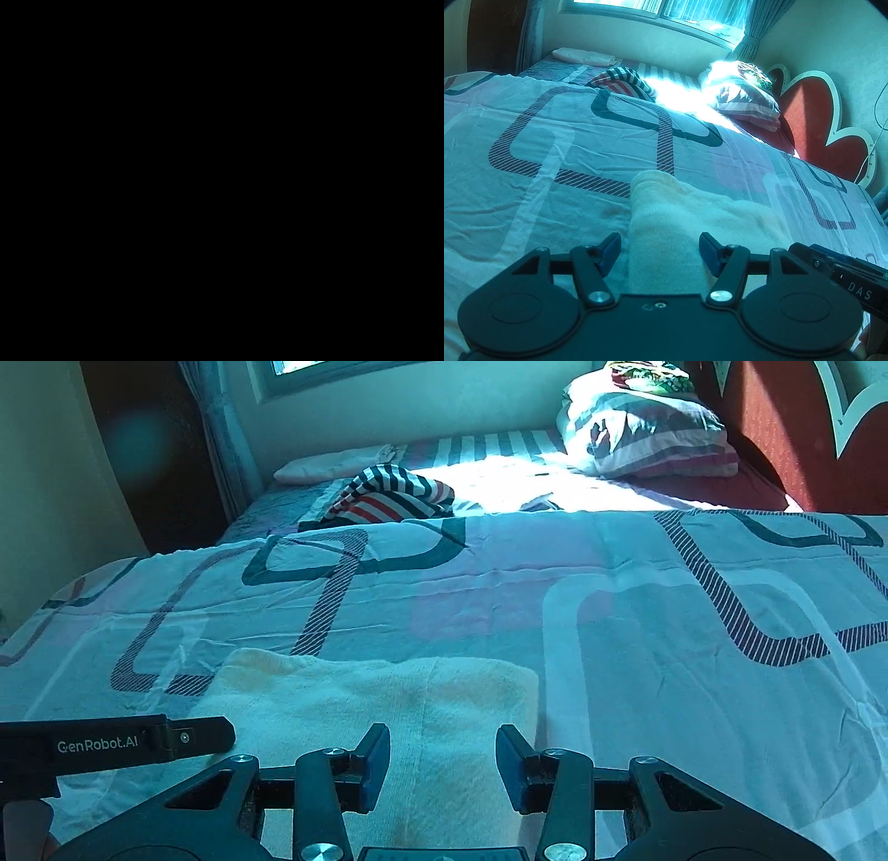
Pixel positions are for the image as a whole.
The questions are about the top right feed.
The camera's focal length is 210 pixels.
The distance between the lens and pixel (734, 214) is 8.7 in.
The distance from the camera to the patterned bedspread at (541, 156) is 9.0 in.
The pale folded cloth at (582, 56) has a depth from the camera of 49.5 in.
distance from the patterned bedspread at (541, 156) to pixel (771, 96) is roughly 58.3 in
